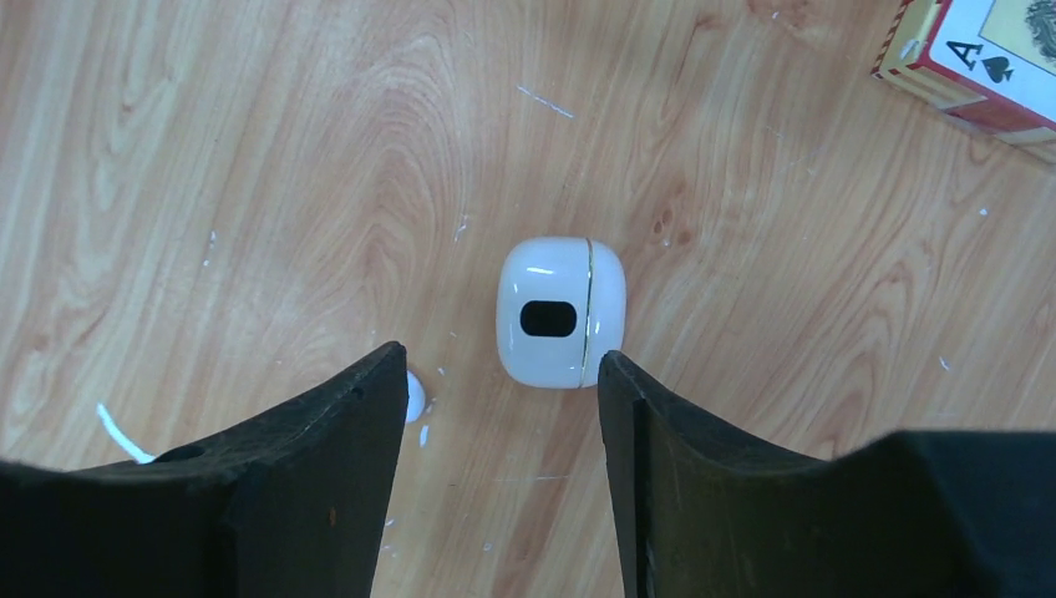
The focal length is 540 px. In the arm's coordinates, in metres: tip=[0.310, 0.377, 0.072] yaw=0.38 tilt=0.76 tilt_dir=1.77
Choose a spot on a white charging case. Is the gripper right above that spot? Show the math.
White charging case: pixel (562, 283)
Where the gripper would land: (485, 326)
Error right in the picture ≈ 0.024 m
Error up in the picture ≈ 0.019 m
Picture right, in the arm's axes = (cos(yaw), sin(yaw)) = (cos(0.38), sin(0.38)) = (0.929, 0.371)
Picture up, in the arm's axes = (-sin(yaw), cos(yaw)) = (-0.371, 0.929)
Move = error right × picture right + error up × picture up = 0.024 × (0.929, 0.371) + 0.019 × (-0.371, 0.929) = (0.015, 0.027) m
Goal = tip + move = (0.310, 0.377) + (0.015, 0.027) = (0.325, 0.404) m
Distance to move = √(0.015² + 0.027²) = 0.031 m
Lined up (within 0.02 m)? 0.031 ≥ 0.02, so no
